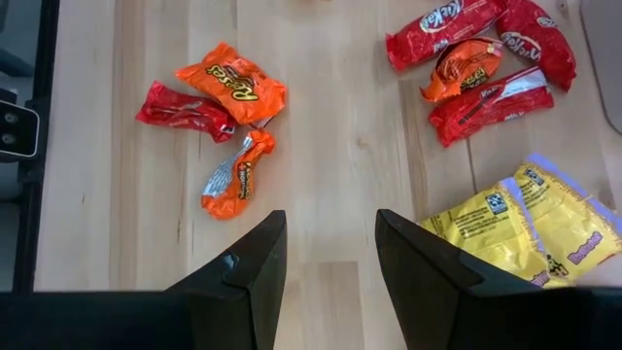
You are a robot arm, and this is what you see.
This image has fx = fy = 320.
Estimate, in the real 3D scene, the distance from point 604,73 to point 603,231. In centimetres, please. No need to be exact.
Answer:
11 cm.
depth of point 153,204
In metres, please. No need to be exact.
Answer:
0.26 m.
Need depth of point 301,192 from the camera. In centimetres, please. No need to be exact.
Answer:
25 cm.
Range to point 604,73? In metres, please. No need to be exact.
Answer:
0.22 m.
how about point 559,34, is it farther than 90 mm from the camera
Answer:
Yep.
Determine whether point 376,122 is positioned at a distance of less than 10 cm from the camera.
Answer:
Nope.
